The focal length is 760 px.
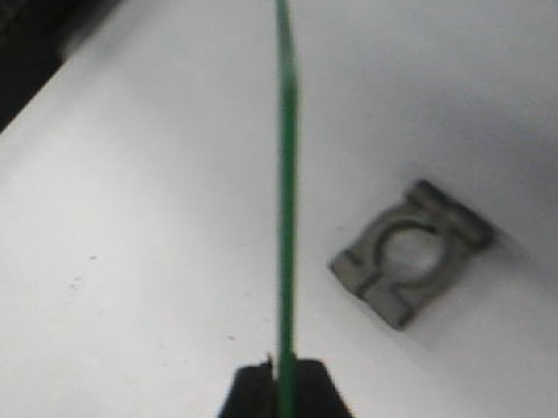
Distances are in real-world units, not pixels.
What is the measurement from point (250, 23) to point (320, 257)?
0.134 m

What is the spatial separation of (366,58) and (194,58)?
95 mm

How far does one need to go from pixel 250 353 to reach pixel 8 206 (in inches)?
6.78

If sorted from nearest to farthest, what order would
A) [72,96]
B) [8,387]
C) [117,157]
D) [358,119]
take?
[358,119] → [8,387] → [117,157] → [72,96]

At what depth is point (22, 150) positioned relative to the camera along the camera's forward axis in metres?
0.419

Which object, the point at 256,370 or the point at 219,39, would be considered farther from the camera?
the point at 219,39

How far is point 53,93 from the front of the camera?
0.426 metres

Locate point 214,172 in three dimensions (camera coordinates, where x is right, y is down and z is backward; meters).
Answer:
(-0.030, -0.017, -0.359)

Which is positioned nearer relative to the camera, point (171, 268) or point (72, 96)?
point (171, 268)

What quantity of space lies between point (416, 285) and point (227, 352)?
0.088 metres

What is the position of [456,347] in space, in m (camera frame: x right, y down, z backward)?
(0.066, 0.051, -0.283)

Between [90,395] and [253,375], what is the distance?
0.840 feet

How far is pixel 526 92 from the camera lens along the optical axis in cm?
30.8

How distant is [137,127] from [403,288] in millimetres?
173

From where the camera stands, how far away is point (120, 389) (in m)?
0.337

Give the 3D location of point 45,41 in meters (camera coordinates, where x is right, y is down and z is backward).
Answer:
(-0.129, -0.093, -0.421)

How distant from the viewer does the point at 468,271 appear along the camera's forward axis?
291mm

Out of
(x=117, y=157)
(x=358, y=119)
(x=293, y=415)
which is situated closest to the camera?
(x=293, y=415)

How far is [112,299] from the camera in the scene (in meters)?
0.358

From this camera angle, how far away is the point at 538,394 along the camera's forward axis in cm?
26.6

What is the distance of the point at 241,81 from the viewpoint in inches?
14.69

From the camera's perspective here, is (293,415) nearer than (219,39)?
Yes

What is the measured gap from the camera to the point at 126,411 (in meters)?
0.332
